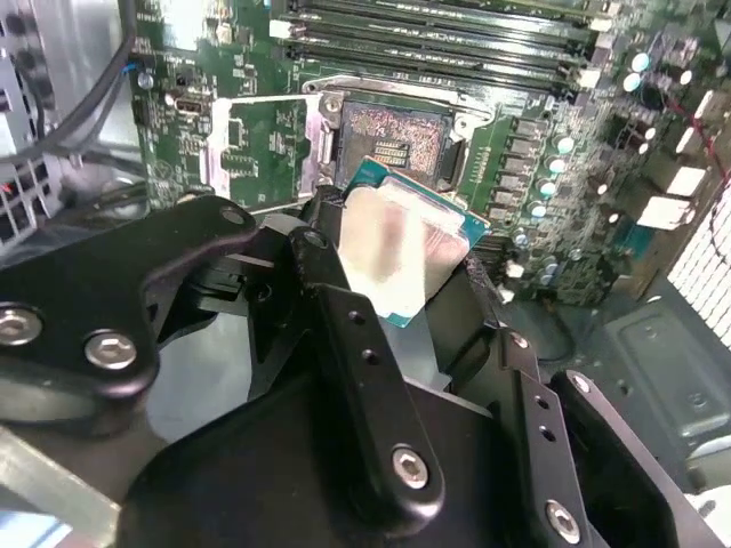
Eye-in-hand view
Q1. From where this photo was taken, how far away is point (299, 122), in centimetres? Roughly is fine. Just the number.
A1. 25

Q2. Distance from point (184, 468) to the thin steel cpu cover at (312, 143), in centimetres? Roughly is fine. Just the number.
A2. 21

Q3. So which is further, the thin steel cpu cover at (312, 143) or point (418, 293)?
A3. thin steel cpu cover at (312, 143)

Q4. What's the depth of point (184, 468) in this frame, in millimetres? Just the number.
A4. 55

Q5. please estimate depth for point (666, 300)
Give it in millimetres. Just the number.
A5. 251

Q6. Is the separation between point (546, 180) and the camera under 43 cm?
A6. yep

